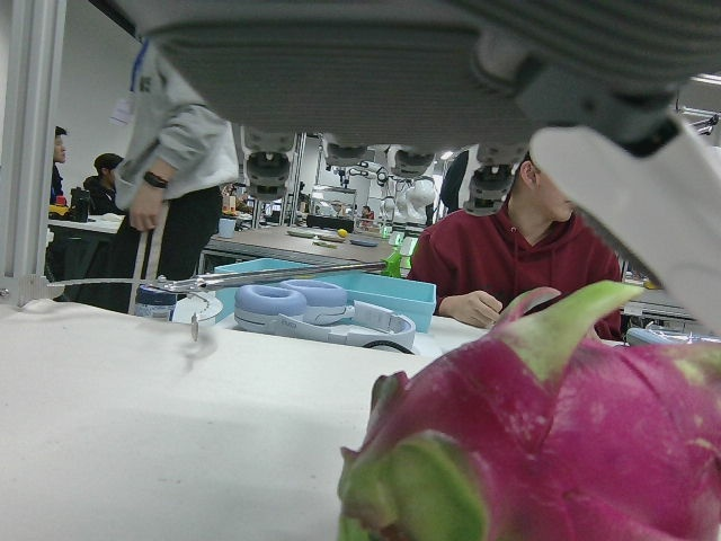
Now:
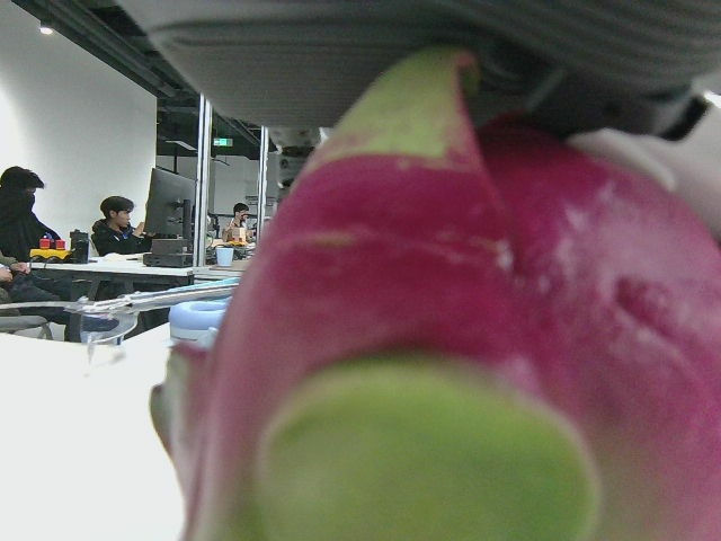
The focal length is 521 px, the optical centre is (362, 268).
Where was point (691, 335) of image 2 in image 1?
out of view
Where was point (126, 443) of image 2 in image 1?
[266, 429]
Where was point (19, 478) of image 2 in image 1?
[191, 458]
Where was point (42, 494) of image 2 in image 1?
[222, 475]
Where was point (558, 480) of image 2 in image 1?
out of view
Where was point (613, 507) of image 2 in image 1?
out of view
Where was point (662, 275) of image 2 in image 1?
out of view
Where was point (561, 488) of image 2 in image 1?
out of view
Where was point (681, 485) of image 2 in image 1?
out of view
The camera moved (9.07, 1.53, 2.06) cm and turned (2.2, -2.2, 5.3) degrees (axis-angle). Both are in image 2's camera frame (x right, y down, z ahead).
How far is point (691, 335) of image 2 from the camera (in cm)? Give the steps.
Match in image 1: out of view, so can't triangulate
Depth ≈ 6.8 cm
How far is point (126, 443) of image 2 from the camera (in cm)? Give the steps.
Match in image 1: (266, 429)
Lens distortion: small
With the camera's turn undone = (266, 429) rotated by (-2.2, 2.2, -5.3) degrees = (302, 458)
Shift in x = 302 - 126 = 176 px
Pixels from centre = 302 - 362 = -60 px
Depth = (focal length × move right - pixels from centre × move ahead) / shift = (521 × 9.07 - (-60) × 2.06) / 176 = (4725.47 - (-123.6)) / 176 = 4849.07 / 176 = 27.6 cm
